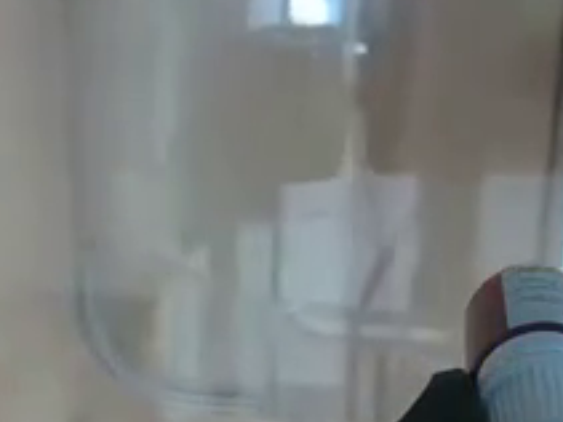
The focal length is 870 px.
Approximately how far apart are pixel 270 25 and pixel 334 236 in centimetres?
4.9

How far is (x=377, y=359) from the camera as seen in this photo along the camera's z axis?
21.1 centimetres

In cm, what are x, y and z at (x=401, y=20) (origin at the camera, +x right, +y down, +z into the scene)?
(2.6, -4.1, 18.9)

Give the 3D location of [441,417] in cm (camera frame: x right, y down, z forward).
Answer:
(1.7, 2.2, 8.9)

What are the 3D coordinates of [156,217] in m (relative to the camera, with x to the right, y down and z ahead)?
(-0.027, 0.002, 0.211)

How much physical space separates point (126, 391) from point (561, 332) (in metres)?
0.142

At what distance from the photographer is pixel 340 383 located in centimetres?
21.5

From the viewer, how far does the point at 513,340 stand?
0.107 metres

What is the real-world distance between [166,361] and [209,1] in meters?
0.086

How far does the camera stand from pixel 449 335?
0.676 ft

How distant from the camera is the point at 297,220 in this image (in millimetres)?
205

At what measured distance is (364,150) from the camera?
19.8 centimetres

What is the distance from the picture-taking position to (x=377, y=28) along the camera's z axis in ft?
0.625

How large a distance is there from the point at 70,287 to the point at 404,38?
9.8 centimetres

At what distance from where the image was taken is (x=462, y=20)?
187 millimetres

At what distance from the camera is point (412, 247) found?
0.202m

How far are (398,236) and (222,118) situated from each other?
0.155 ft

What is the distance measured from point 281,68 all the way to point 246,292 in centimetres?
5.3
